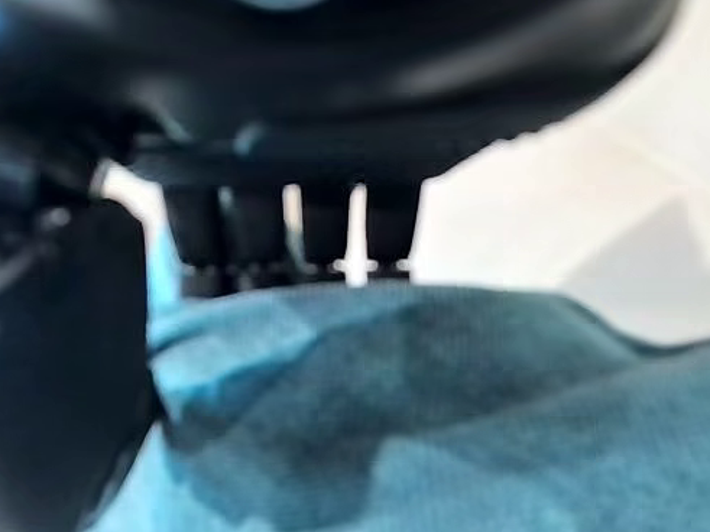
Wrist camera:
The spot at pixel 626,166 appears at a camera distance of 35.8 centimeters.
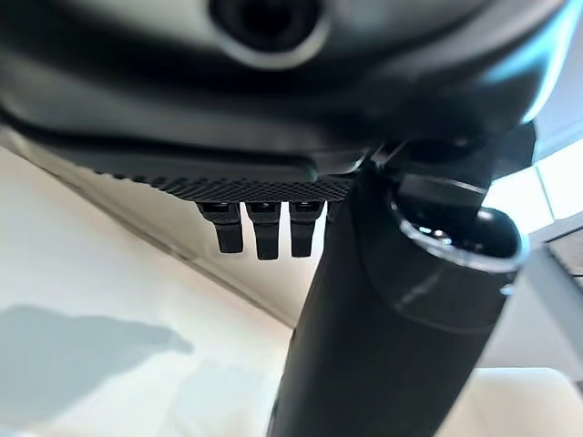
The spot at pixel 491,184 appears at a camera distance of 6.4 centimeters.
